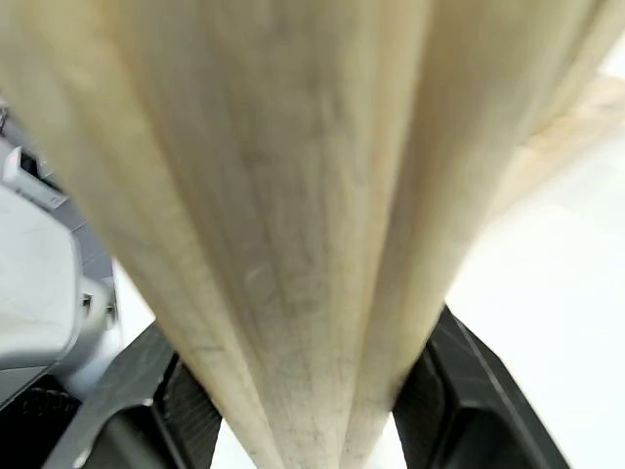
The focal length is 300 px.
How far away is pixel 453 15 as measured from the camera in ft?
0.100

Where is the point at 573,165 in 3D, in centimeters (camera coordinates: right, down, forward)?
(16.3, -5.4, 18.3)

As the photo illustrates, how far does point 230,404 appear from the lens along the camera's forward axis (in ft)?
0.214

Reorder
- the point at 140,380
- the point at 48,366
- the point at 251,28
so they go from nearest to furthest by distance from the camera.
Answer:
1. the point at 251,28
2. the point at 140,380
3. the point at 48,366

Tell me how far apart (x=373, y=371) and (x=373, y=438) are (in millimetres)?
33

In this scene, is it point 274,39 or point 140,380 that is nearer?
point 274,39

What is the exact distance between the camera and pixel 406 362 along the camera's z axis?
6.0 centimetres

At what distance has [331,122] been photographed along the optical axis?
0.035 meters

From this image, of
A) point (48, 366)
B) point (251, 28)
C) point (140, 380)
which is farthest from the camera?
point (48, 366)

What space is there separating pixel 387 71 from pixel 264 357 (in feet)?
0.161

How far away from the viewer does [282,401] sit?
0.205 feet

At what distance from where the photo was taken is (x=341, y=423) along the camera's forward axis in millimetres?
69

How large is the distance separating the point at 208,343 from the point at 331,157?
0.041 m

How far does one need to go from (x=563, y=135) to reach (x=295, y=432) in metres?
0.241

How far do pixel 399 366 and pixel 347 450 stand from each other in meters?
0.037

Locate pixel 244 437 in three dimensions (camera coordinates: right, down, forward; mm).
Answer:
(-16, 45, 73)

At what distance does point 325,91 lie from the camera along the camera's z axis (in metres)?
0.034

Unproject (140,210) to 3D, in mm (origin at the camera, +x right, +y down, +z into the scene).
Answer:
(-23, -6, 41)

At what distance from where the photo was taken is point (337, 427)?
0.070 m

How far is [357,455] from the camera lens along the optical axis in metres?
0.087

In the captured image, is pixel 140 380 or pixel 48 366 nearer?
pixel 140 380

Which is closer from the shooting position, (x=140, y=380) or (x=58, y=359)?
(x=140, y=380)
